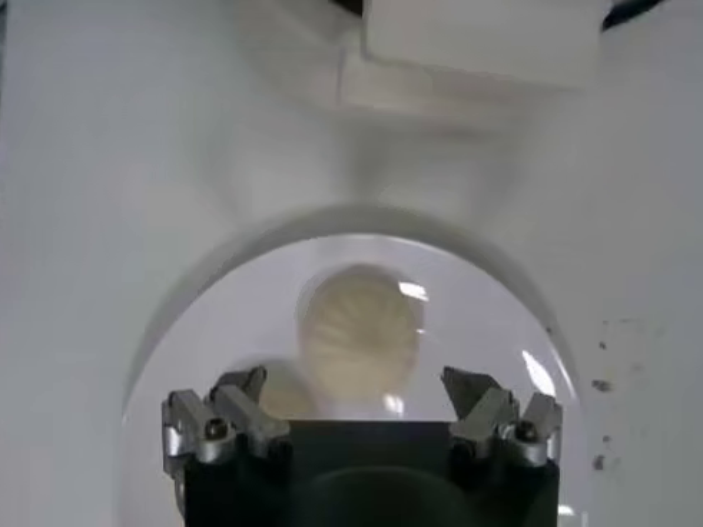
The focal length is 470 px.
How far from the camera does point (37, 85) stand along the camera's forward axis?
0.300 meters

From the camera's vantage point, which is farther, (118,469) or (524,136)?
(524,136)

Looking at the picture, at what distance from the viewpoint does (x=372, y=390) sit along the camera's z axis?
12.04 inches

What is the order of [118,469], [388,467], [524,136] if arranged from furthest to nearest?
[524,136]
[118,469]
[388,467]

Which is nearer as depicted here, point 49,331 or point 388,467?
point 388,467

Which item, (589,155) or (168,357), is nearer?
(168,357)

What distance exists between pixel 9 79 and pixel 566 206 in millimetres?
387

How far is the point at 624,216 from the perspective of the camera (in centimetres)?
33.9

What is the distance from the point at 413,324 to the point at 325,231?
0.084m

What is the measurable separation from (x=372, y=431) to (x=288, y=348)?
14.9 cm

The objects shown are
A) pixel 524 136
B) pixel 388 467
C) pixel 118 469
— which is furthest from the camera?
pixel 524 136

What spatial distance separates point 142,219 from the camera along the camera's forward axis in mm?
300

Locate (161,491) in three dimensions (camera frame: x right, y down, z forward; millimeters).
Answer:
(-118, 141, 283)

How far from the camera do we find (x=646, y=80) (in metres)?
0.347

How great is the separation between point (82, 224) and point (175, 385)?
121 millimetres

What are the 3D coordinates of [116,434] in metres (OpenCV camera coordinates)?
(-0.149, 0.109, 0.290)

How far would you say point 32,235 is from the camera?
293mm

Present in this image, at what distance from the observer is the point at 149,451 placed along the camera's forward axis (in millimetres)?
283

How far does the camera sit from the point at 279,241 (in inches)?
12.16

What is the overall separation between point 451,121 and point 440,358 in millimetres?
162

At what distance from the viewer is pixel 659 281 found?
33.9cm

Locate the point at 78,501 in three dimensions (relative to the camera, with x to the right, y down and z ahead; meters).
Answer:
(-0.172, 0.150, 0.285)

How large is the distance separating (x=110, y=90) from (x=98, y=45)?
0.108 feet
